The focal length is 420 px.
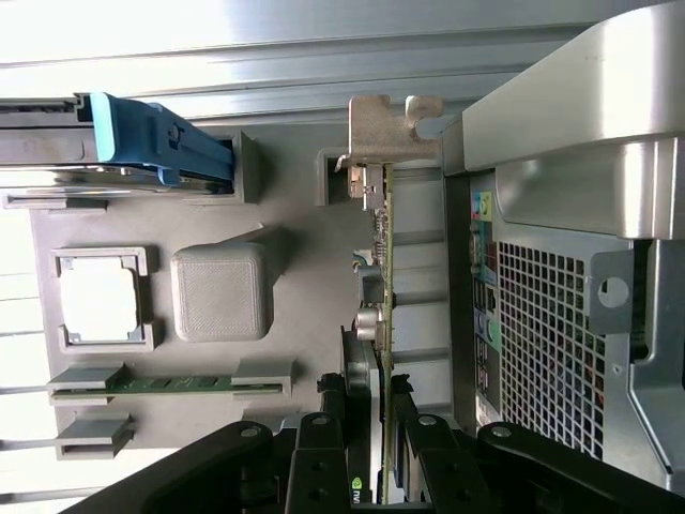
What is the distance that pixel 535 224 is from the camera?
175mm

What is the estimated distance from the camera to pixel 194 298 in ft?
0.414

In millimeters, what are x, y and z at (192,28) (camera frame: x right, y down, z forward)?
(-90, -141, 251)

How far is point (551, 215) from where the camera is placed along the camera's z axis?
16.2 cm

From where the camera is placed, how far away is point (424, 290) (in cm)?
27.7

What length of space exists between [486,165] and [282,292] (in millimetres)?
146

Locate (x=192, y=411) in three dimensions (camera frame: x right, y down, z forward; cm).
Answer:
(-9.9, 9.9, 27.8)

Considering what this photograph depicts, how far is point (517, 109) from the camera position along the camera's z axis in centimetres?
14.9

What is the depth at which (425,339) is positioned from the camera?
11.09 inches

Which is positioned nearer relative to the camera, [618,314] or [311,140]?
[618,314]

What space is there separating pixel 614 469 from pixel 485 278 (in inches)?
6.29

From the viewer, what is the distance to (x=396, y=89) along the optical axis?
0.850 ft

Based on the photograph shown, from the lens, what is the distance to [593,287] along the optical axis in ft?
0.393

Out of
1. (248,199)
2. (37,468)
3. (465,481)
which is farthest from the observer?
(37,468)

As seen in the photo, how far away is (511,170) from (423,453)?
15.1 centimetres

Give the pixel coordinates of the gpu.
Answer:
(384, 258)

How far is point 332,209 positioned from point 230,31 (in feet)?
0.404
